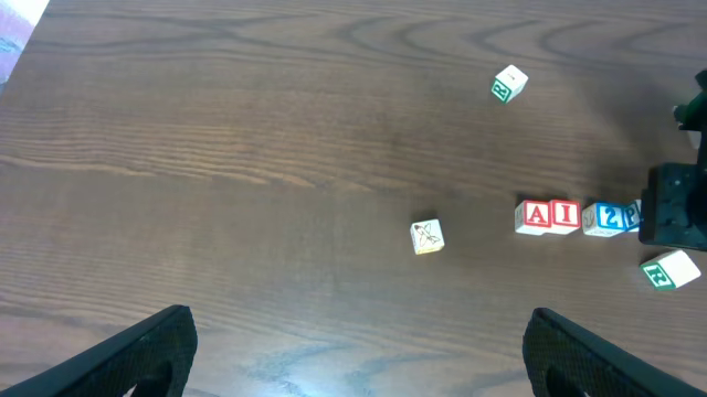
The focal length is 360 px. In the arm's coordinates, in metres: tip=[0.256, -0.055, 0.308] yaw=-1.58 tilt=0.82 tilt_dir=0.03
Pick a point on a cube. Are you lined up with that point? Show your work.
Cube: pixel (671, 270)
Where the gripper would land, going straight down: (368, 332)
Error right in the picture: about 0.311 m
Error up in the picture: about 0.060 m
Picture right, in the arm's axes = (cos(yaw), sin(yaw)) = (cos(-1.58), sin(-1.58)) = (-0.009, -1.000)
Picture up, in the arm's axes = (-sin(yaw), cos(yaw)) = (1.000, -0.009)
Move = error right * picture right + error up * picture up = 0.311 * (-0.009, -1.000) + 0.060 * (1.000, -0.009) = (0.057, -0.312) m
Target = tip + move = (0.256, -0.055) + (0.057, -0.312) = (0.313, -0.367) m
Length of the move = sqrt(0.057^2 + (-0.312)^2) = 0.317 m
Lined up (within 0.02 m)? 0.317 >= 0.02, so no
